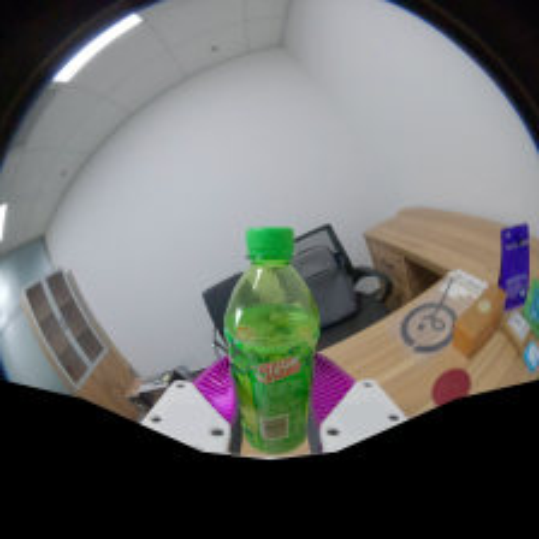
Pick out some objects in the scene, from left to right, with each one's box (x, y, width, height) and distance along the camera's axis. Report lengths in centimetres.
- black office chair: [202, 224, 190, 132], 99.5 cm
- black bag: [291, 245, 68, 85], 104.1 cm
- wooden cabinet: [366, 233, 74, 77], 81.7 cm

